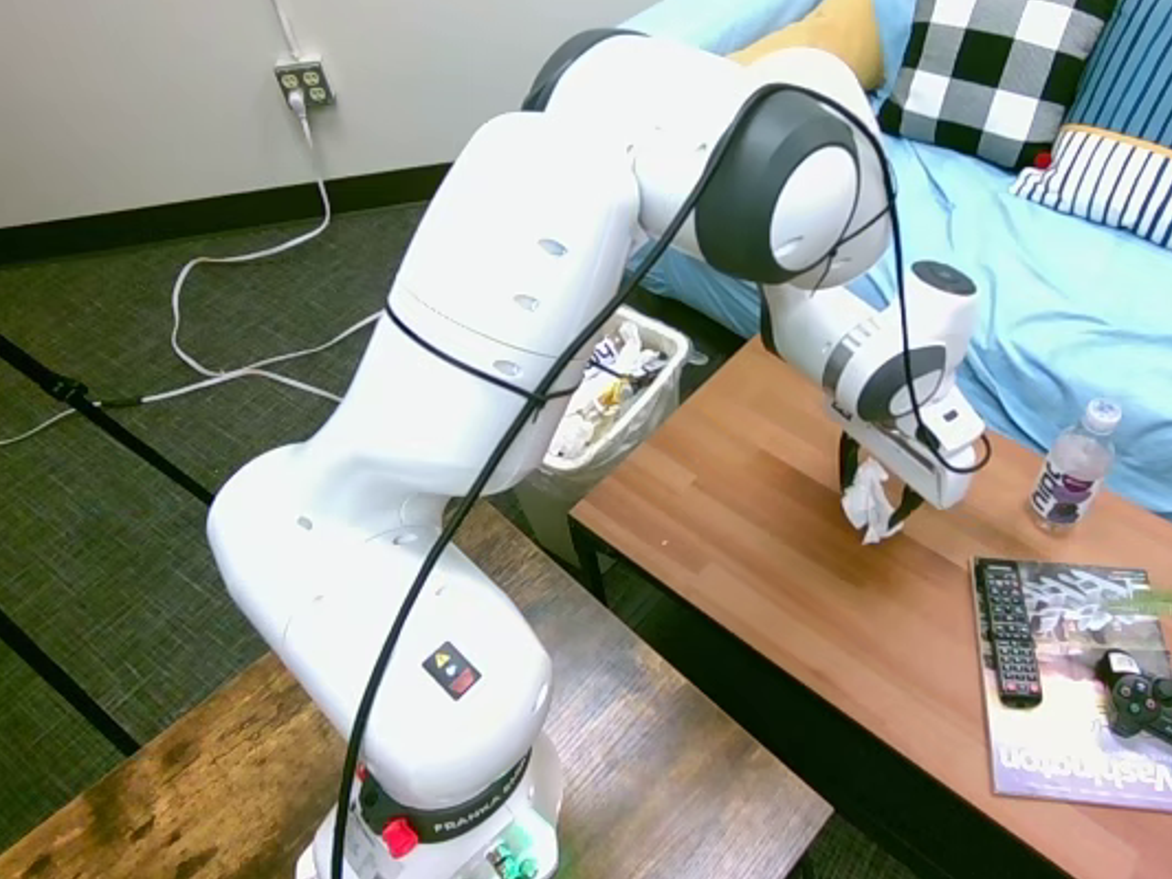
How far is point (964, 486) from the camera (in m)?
0.916
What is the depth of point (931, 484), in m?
0.926
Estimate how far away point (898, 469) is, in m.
0.962
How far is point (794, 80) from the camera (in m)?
0.528
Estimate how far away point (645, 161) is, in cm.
45.8
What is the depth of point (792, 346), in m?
0.843
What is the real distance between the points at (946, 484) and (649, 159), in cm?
57.8
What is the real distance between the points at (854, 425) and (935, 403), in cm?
13.1
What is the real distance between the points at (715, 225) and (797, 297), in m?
0.399
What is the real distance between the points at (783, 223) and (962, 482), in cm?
56.9
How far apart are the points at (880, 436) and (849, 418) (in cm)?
4.9
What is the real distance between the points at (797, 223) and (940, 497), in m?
0.574
